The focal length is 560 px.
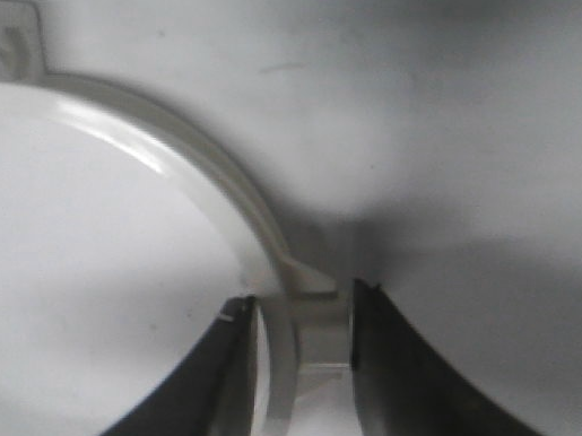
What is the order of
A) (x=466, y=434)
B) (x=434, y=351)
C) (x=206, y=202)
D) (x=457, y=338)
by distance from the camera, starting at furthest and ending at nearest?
(x=457, y=338), (x=206, y=202), (x=434, y=351), (x=466, y=434)

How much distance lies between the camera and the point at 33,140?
0.135 m

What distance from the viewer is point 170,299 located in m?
0.146

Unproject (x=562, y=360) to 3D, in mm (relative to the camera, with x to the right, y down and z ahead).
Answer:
(68, 36, 143)

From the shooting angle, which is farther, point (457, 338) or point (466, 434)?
point (457, 338)

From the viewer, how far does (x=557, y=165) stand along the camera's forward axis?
0.422 ft

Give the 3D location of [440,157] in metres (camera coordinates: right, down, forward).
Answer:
(0.035, -0.014, 0.130)

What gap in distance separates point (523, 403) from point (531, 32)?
9.3 cm

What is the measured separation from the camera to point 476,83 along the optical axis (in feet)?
0.408

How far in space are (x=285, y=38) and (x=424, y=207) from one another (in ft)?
0.169

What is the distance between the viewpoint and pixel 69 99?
0.368 ft

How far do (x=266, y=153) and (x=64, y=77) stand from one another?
0.049 metres

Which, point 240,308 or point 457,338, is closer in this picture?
point 240,308

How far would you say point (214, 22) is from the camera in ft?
0.406

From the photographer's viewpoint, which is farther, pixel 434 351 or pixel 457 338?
pixel 457 338

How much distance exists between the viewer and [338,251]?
138mm

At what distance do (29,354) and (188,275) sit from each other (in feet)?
0.161

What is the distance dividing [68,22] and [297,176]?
0.207 feet

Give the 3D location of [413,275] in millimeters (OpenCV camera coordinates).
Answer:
(30, 14, 139)

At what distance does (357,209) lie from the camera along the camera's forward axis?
0.135 metres

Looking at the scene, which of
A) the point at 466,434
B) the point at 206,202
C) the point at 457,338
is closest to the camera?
the point at 466,434

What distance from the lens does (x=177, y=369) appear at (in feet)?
0.284
